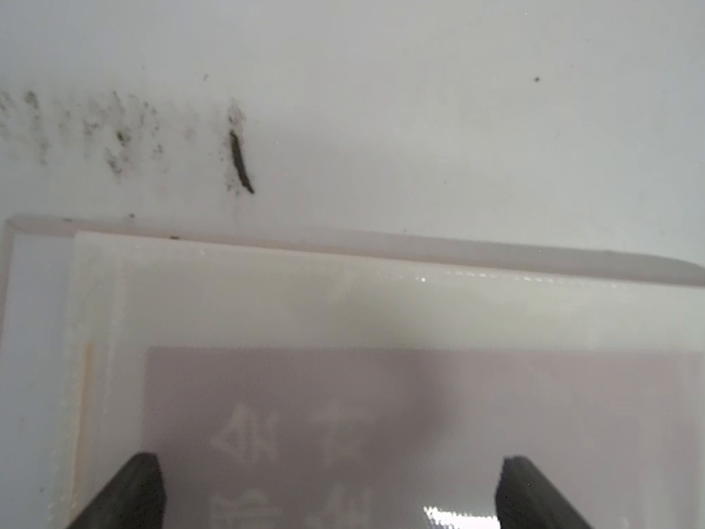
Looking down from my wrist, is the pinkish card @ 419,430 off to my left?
No.
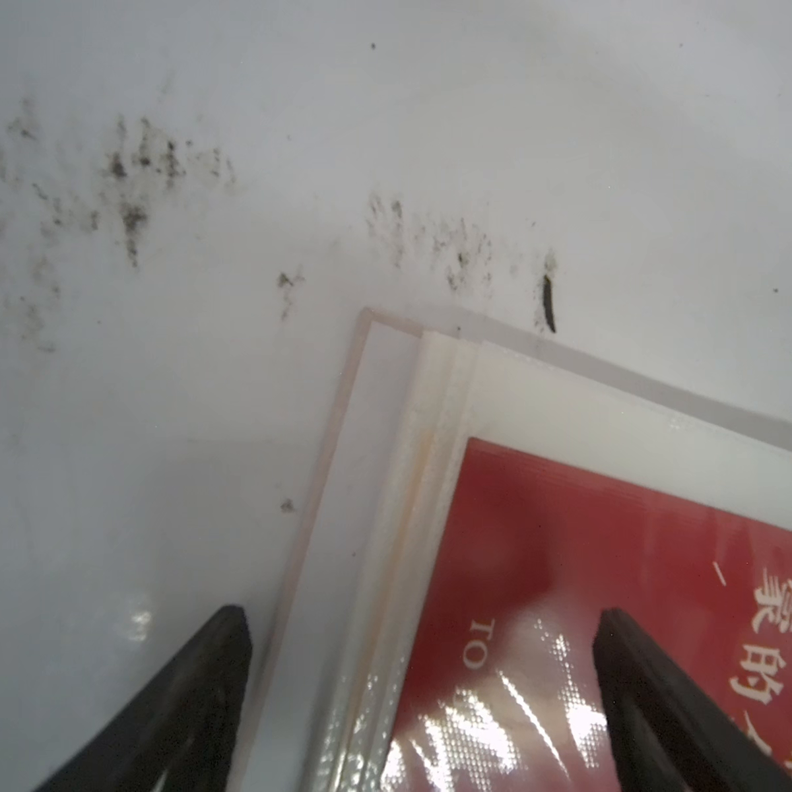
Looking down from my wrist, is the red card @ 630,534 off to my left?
No.
